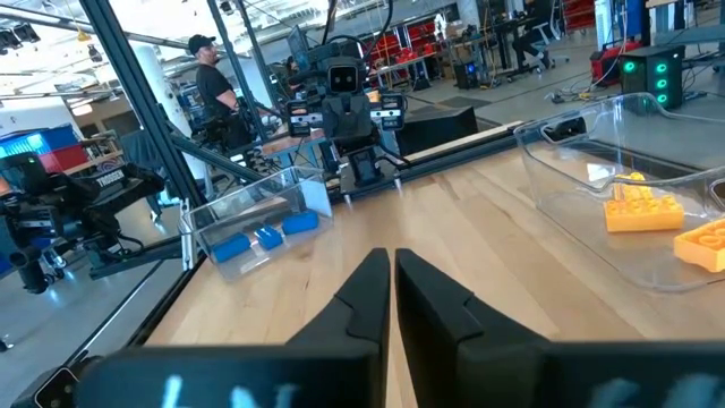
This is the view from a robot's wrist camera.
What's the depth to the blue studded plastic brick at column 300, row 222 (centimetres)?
About 67.7 cm.
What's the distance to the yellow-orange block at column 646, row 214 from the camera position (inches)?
14.8 in or so.
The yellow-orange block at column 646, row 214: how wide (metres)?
Something like 0.035 m.
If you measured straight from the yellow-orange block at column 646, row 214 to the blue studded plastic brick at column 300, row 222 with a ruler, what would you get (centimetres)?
approx 50.7 cm
